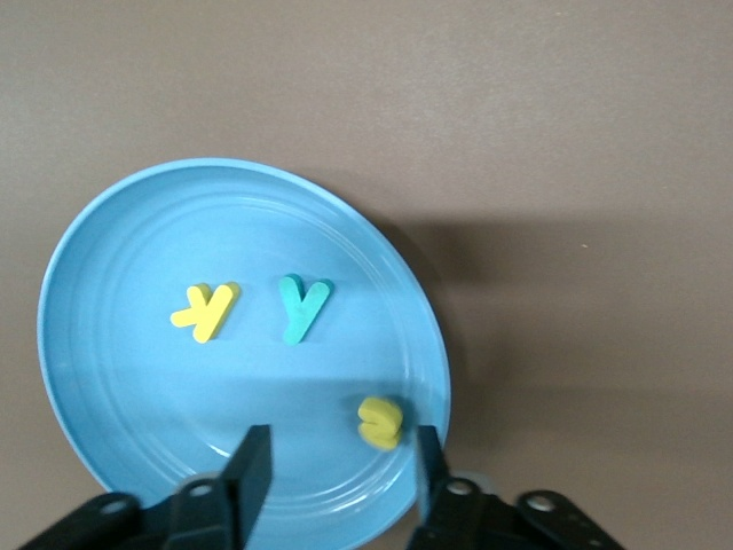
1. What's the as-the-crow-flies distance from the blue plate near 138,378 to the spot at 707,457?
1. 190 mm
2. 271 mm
2
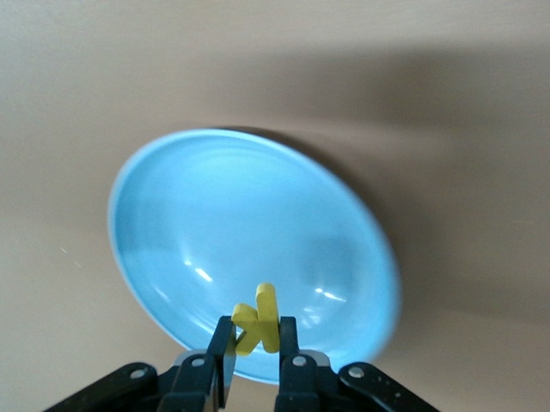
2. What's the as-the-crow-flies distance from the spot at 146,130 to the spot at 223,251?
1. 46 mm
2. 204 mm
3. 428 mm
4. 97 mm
4
